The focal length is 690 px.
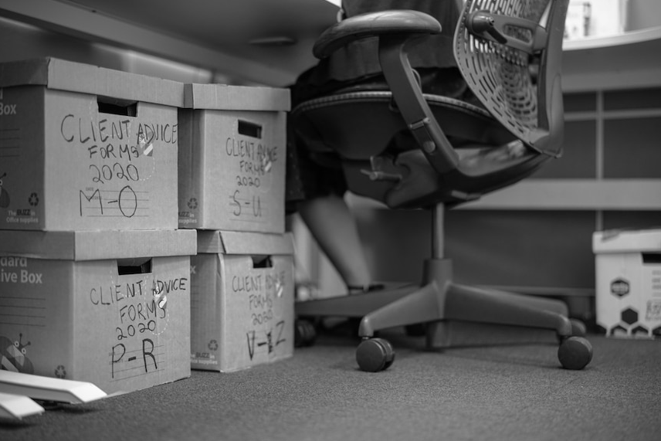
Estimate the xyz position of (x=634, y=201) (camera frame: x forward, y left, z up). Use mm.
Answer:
(2150, -952, 60)

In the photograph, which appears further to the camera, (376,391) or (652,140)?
(652,140)

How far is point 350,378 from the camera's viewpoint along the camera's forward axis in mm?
1300

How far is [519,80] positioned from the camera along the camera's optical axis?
4.86 ft

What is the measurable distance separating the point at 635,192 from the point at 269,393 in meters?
1.50

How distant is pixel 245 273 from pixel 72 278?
1.35ft

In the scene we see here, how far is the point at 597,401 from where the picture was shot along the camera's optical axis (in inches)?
44.0

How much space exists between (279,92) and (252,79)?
2.24 ft

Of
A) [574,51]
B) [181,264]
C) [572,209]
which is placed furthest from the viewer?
[572,209]

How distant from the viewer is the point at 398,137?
4.95 ft

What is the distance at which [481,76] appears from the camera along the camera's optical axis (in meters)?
1.34

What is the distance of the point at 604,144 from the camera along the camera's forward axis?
2.25 m

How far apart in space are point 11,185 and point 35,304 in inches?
7.7

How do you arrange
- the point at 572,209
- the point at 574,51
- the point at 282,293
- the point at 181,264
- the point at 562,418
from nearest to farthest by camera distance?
the point at 562,418
the point at 181,264
the point at 282,293
the point at 574,51
the point at 572,209

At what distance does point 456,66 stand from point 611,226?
1.11 meters

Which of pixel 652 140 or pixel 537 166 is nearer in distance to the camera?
pixel 537 166

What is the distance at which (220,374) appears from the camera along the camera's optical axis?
52.9 inches

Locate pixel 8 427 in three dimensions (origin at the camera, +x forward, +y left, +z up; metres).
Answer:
(0.94, 0.44, -0.28)

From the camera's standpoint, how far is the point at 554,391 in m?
1.19

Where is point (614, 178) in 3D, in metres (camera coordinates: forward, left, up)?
(2.23, -0.92, 0.14)

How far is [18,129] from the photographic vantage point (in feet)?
3.62

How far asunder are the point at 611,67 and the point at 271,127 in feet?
3.80

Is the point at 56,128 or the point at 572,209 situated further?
the point at 572,209
